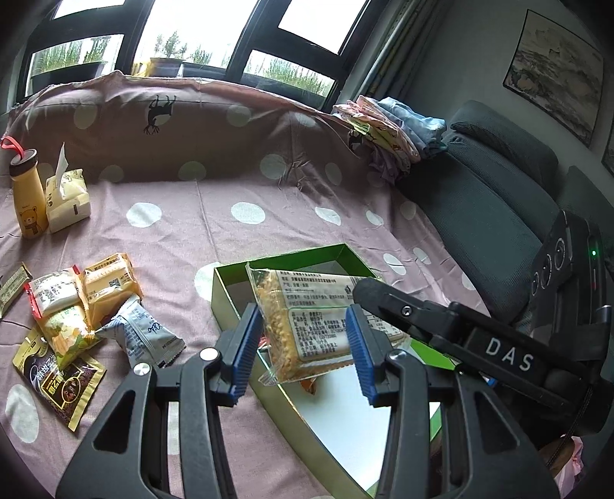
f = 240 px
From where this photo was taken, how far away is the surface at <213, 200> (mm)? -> 432 mm.
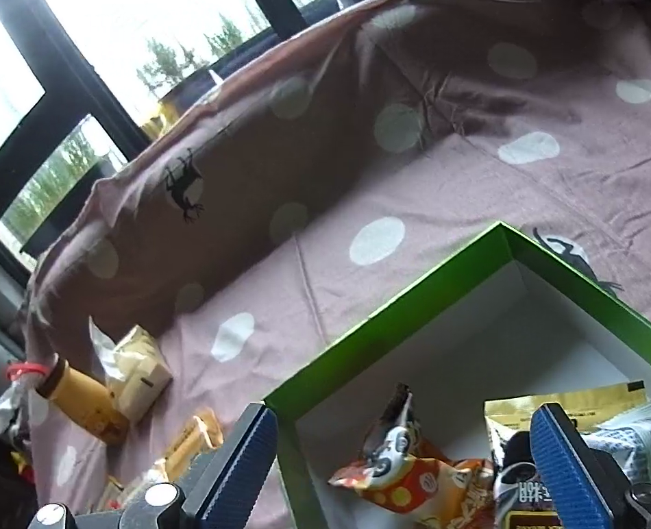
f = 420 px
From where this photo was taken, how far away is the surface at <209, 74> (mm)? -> 1229 mm.
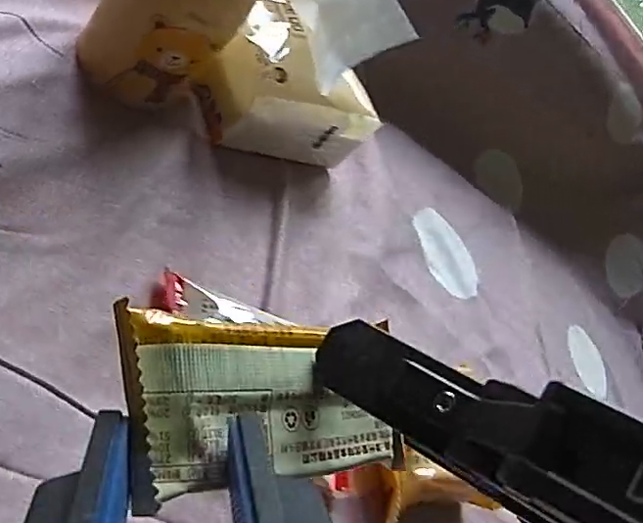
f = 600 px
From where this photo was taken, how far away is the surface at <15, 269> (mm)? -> 196 mm.
